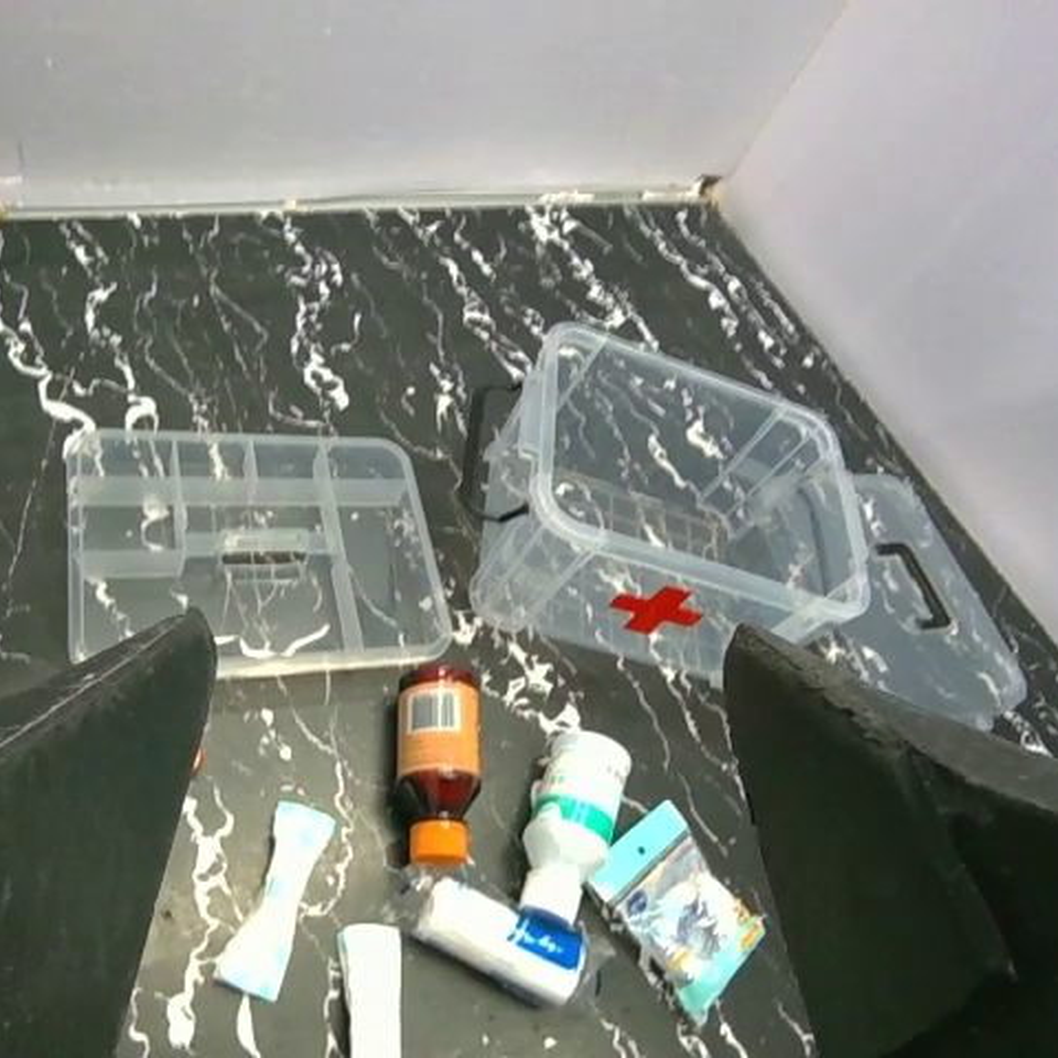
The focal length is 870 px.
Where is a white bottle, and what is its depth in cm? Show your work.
Location: (569, 827)
Opposite edges: (545, 914), (593, 733)
Size in pixels = √((593 − 545)² + (914 − 733)²) = 187 px
Real size ≈ 9.9 cm
Distance from the camera = focal length × real size / size in pixels = 870 × 9.9 / 187 = 46.1 cm
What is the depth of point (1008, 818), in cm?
6.9
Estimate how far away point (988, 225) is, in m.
0.772
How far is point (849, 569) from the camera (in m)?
0.522
